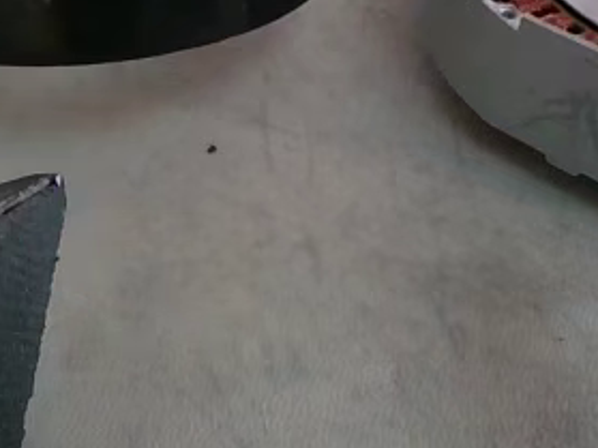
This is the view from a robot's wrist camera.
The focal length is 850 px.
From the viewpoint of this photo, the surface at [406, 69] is 16.0 cm away.
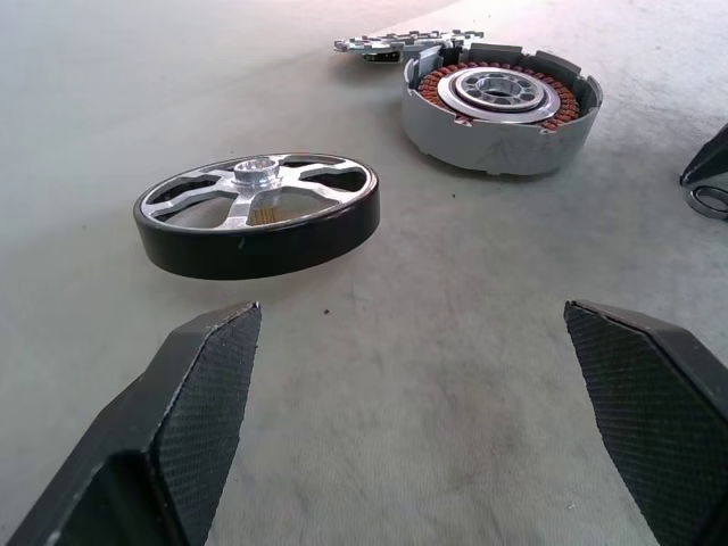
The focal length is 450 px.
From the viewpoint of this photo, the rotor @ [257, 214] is 15.1 cm away.
